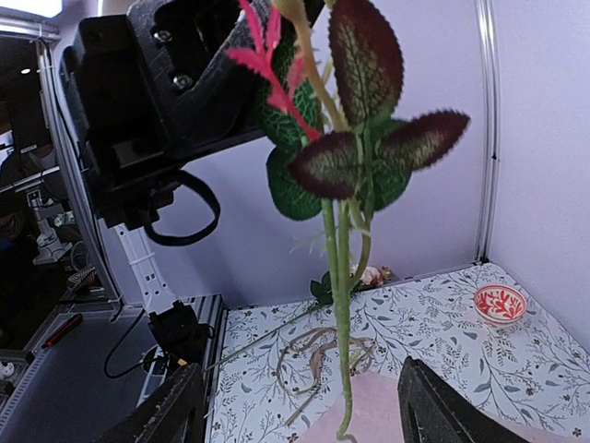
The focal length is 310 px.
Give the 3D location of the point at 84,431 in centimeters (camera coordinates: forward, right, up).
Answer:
(39.2, -38.9, -38.7)

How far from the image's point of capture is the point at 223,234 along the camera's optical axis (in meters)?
0.716

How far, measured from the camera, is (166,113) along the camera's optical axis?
0.095m

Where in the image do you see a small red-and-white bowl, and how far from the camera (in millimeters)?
(500, 303), 551 millimeters

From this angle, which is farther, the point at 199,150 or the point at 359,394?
the point at 359,394

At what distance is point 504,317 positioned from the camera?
0.522 metres

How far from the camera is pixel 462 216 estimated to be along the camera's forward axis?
750mm

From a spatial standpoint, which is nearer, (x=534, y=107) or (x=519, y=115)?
(x=534, y=107)

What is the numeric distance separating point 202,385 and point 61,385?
0.700 m

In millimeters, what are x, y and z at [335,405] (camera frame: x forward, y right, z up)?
(446, 62, -300)

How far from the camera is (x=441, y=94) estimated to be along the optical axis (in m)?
0.629

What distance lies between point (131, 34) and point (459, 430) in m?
0.159

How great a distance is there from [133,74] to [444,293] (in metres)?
0.722

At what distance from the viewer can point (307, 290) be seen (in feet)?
2.575

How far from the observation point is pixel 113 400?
46.8cm

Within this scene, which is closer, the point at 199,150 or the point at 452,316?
the point at 199,150

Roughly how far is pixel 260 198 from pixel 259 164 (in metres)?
0.077

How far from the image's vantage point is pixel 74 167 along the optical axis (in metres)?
0.611
